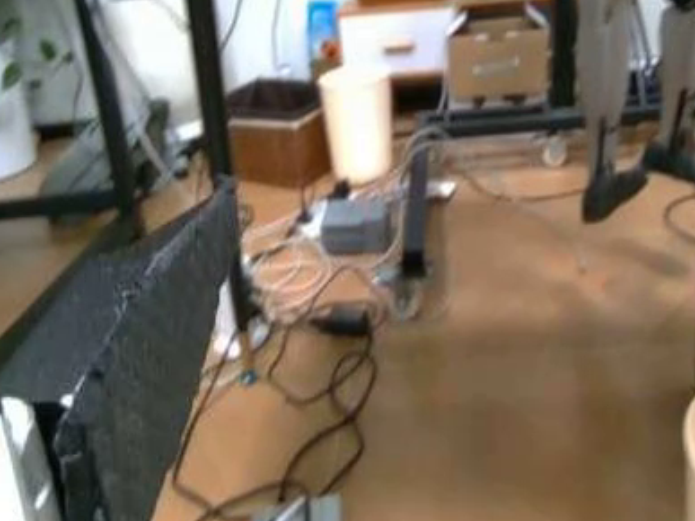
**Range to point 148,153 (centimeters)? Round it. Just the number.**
220

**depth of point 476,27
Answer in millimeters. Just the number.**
2101

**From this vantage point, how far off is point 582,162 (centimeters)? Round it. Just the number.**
185

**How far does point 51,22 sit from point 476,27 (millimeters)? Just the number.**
1929

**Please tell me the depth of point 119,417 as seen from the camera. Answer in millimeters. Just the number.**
83

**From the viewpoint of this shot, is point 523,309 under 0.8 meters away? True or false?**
false

